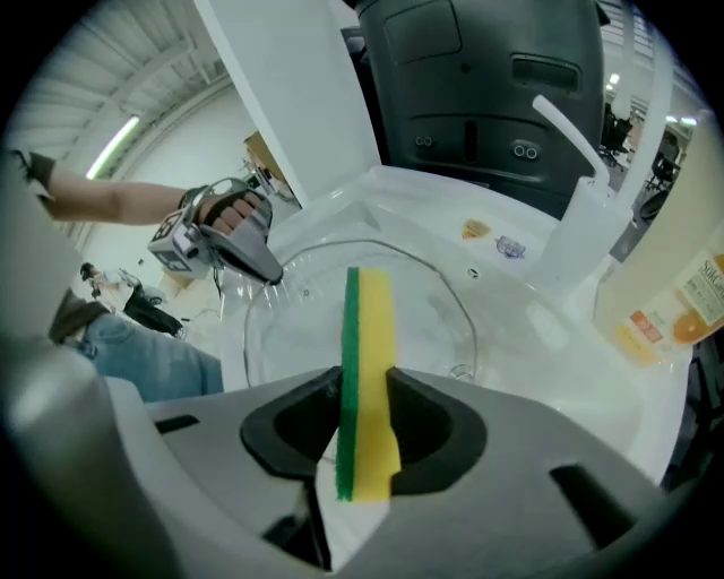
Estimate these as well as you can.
What's the distance between the spot at (494, 182) and the sponge at (367, 362)?
1. 45 centimetres 2. 29 centimetres
1. 45 centimetres
Pick the farther one: the spot at (309, 196) or the sponge at (367, 362).
1. the sponge at (367, 362) 2. the spot at (309, 196)
2. the spot at (309, 196)
From this vantage point, how far off is the spot at (432, 278)?
1. 59 centimetres 2. 29 centimetres
2. 29 centimetres
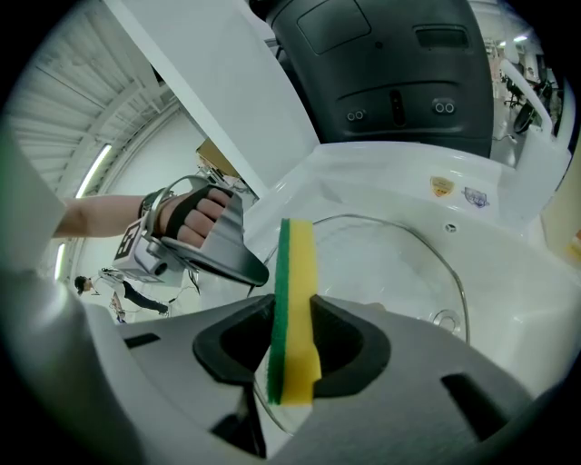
What's the distance between the sponge at (295, 309) and the spot at (299, 185)?
1. 46 centimetres 2. 10 centimetres 3. 17 centimetres 4. 28 centimetres
4. 28 centimetres
Pick the farther one: the lid at (399, 272) or the sponge at (295, 309).
1. the lid 2. the sponge
1. the lid
From this vantage point, how far off is the spot at (343, 269)?
1. 11 centimetres 2. 22 centimetres
2. 22 centimetres
